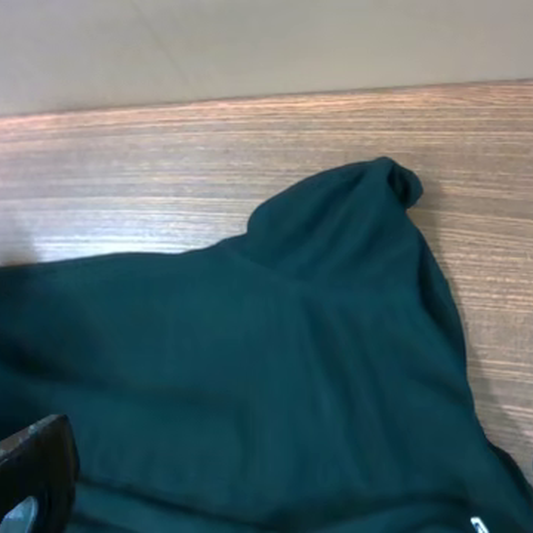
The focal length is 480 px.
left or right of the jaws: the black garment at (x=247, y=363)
left

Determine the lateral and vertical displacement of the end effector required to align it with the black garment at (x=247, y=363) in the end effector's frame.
left by 5.0 cm, down by 13.6 cm

